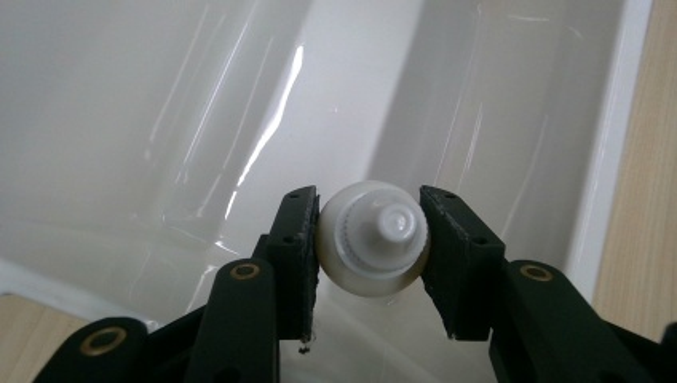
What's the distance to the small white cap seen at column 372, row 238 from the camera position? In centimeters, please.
8 cm.
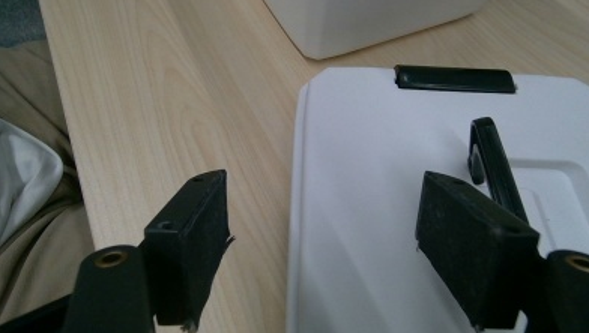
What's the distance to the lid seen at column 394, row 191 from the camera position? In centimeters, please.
15 cm.
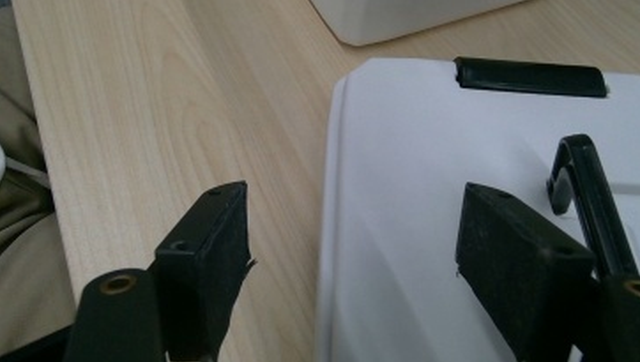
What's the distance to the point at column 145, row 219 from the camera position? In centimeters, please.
16 cm.
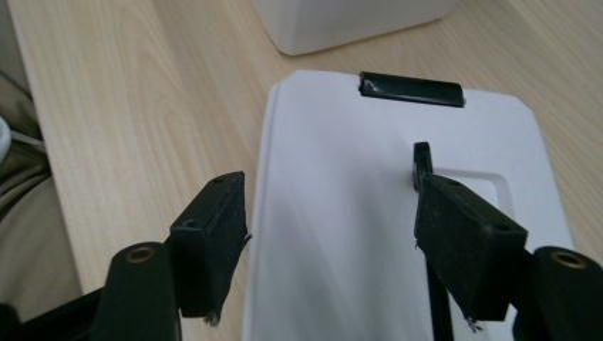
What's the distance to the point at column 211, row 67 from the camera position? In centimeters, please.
21 cm.
